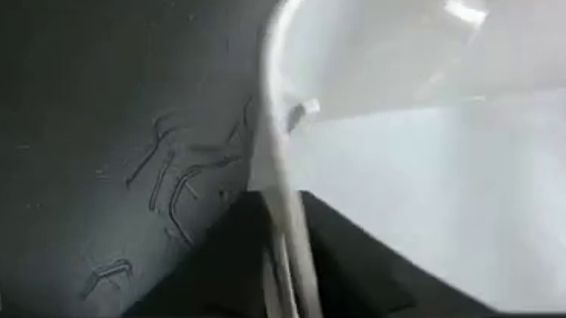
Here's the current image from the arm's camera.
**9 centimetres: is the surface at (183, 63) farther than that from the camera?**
Yes.

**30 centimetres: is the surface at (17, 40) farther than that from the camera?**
No.

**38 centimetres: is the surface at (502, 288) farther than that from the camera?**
No.

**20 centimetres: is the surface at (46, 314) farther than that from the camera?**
No.

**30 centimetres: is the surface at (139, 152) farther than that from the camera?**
No.

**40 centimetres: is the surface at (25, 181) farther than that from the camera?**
No.

